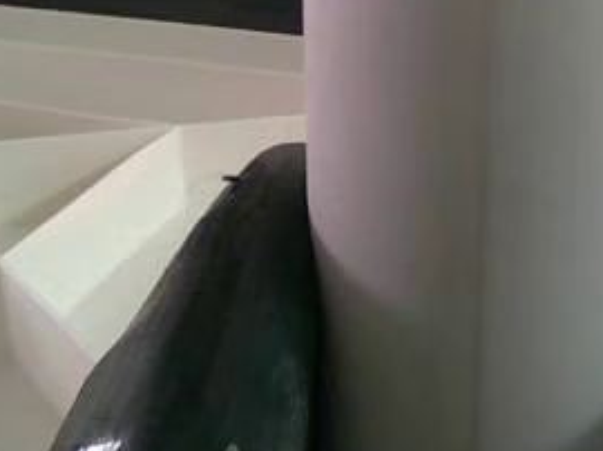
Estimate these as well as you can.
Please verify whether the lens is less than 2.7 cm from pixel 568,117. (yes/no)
No.

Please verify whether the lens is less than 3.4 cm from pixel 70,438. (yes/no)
No.

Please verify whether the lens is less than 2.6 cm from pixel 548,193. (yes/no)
No.

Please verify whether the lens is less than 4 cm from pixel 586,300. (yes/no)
No.

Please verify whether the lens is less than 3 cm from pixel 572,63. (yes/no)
No.

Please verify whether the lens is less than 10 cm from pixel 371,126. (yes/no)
Yes.

